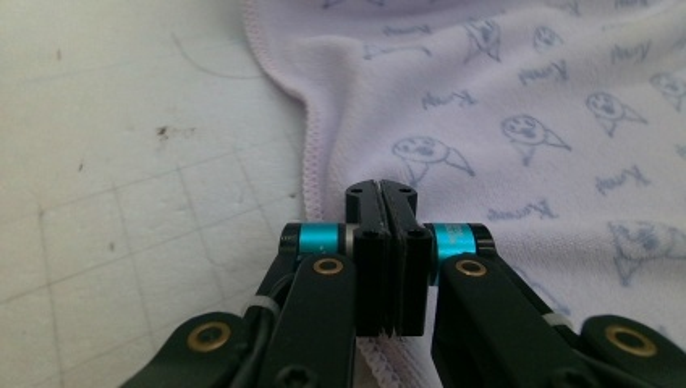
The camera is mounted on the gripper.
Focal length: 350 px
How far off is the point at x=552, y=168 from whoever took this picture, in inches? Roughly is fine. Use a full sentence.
The camera is separated from the point at x=552, y=168 by 5 in.
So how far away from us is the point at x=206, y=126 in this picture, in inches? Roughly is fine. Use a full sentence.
The point at x=206, y=126 lies at roughly 5 in from the camera.
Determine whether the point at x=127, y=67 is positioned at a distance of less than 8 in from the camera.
yep
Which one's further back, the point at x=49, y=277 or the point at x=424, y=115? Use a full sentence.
For the point at x=49, y=277 versus the point at x=424, y=115, the deeper object is the point at x=424, y=115.
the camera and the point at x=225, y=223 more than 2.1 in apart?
yep
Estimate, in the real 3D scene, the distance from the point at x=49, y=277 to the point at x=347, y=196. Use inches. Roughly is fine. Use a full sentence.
A string stretched from the point at x=49, y=277 to the point at x=347, y=196 would measure 3 in.
